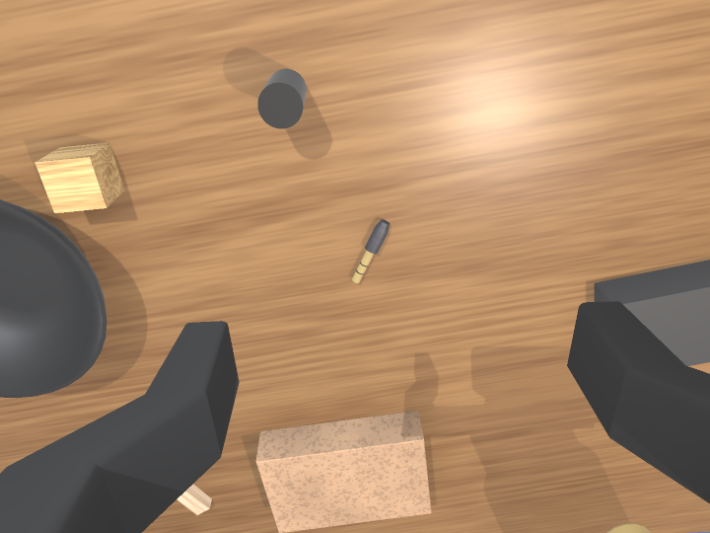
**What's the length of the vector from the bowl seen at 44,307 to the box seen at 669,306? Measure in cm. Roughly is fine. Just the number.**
48

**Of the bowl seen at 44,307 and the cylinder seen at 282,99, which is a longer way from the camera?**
bowl

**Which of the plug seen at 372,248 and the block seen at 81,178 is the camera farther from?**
plug

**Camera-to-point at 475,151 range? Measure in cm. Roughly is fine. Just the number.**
37

